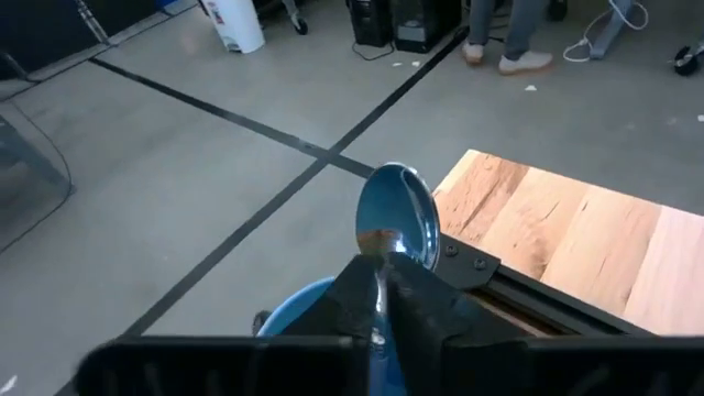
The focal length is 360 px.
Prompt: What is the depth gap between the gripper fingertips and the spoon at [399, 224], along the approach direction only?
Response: 0.016 meters

